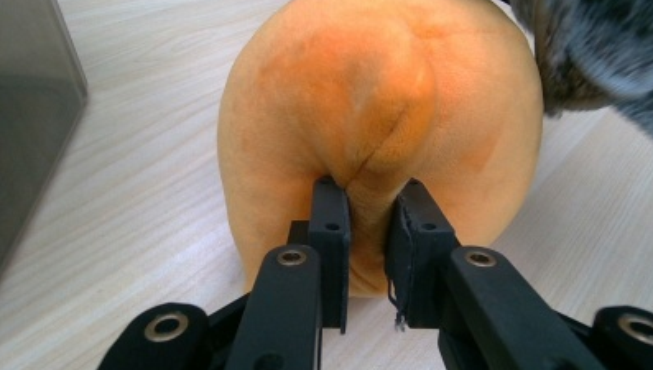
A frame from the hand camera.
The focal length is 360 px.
Q: Depth estimate for the spot at (x=56, y=364), please. Reply in plain English.
A: The spot at (x=56, y=364) sits about 5.6 inches away.
Q: The orange cloth at (x=382, y=112) — depth? Reply in plain English.
A: Depth: 3.2 inches.
Q: I want to know how far the spot at (x=158, y=181) is from the camera. Reply in plain English.
A: Estimated at 7.7 inches.
Q: Report the depth value at the spot at (x=51, y=254). Reply in plain English.
A: Around 6.5 inches.
Q: Can you tell me which is farther away, the spot at (x=604, y=229) or the spot at (x=479, y=150)? Reply in plain English.
A: It would be the spot at (x=604, y=229).
Q: Estimate the distance from the camera to the spot at (x=599, y=73). Reply in plain English.
A: That's 4.5 inches.
Q: Calculate the distance from the spot at (x=604, y=229) to the spot at (x=479, y=150). Reply in plain English.
A: They're about 7.1 inches apart.
